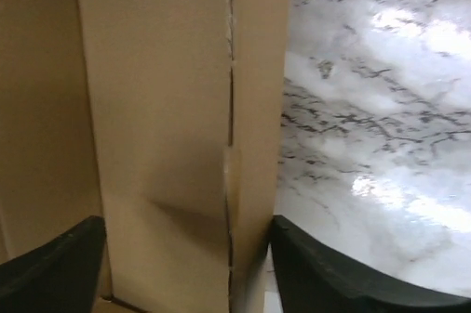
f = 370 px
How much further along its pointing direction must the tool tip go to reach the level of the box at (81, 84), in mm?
55 millimeters
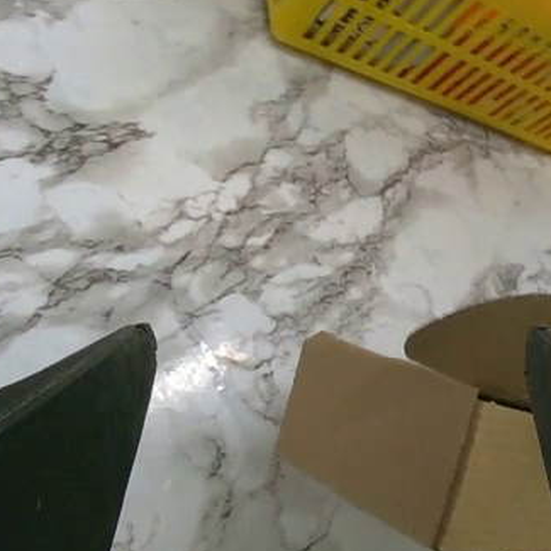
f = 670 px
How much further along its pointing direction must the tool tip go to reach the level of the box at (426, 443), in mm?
9 millimeters
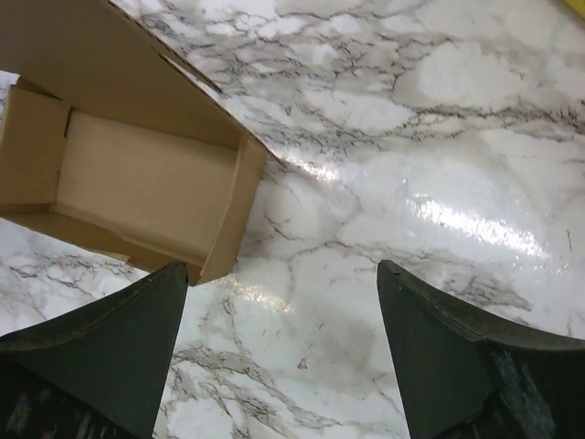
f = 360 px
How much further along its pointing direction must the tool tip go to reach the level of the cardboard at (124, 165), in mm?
142 millimeters
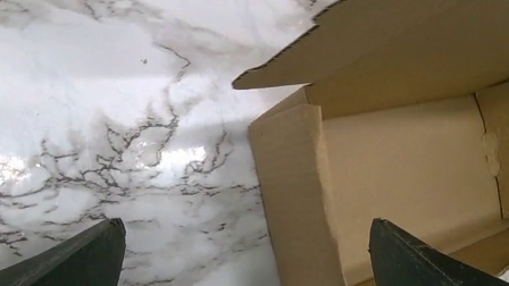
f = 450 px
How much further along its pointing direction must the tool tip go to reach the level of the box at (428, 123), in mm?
116 millimeters
